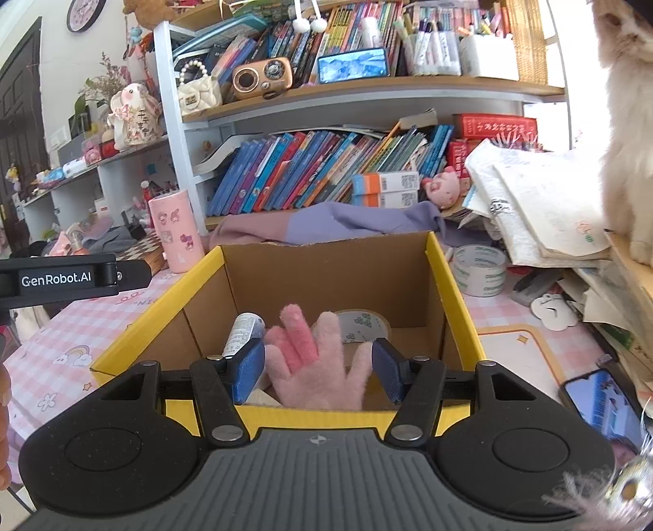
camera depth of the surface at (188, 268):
59.8 cm
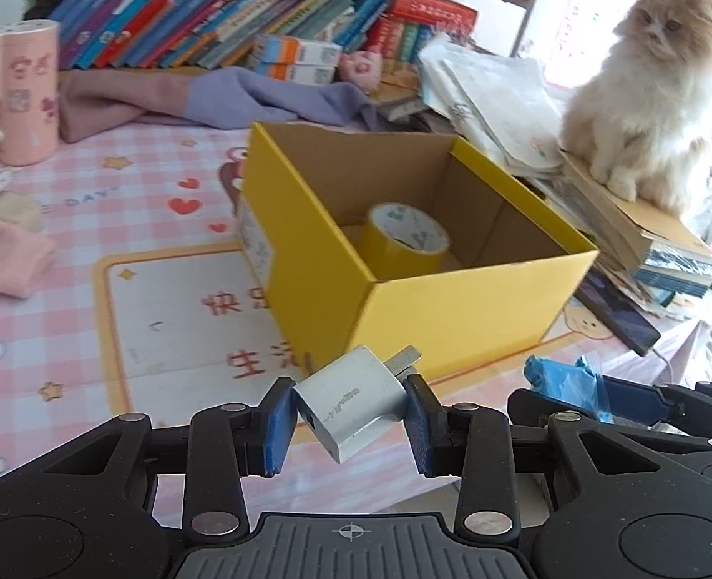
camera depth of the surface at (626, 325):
49.6 cm
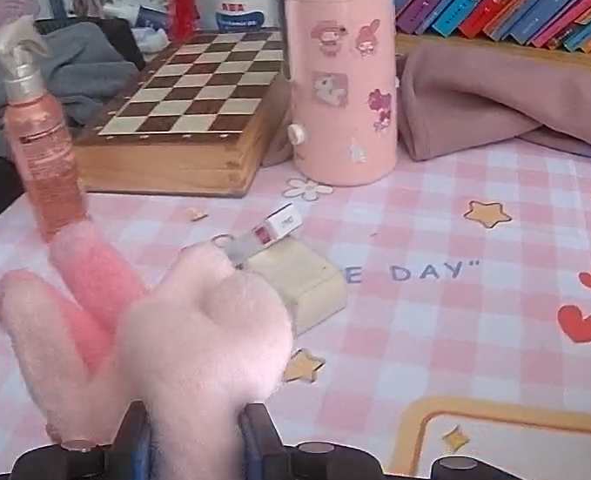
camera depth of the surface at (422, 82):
56.7 cm
